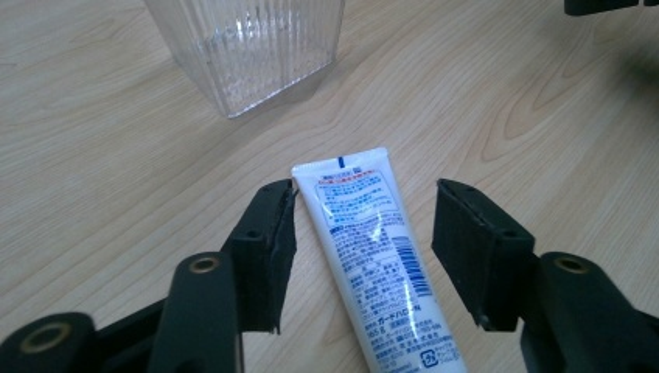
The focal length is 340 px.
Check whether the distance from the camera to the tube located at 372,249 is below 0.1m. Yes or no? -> No
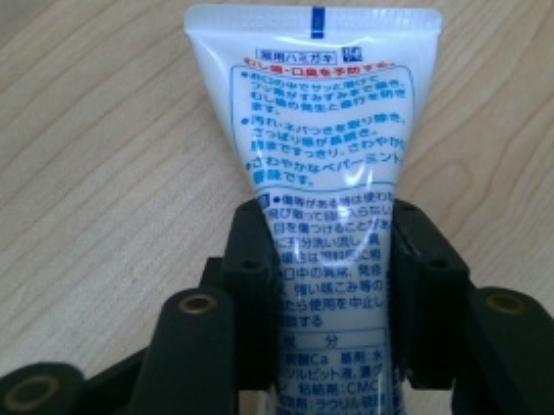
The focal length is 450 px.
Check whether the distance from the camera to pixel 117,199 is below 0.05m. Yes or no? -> No
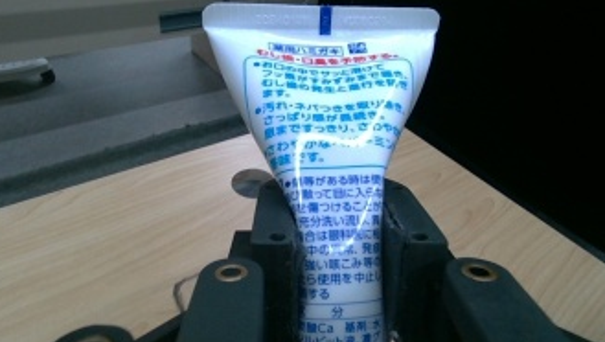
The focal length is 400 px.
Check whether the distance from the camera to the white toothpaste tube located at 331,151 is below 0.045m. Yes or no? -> No
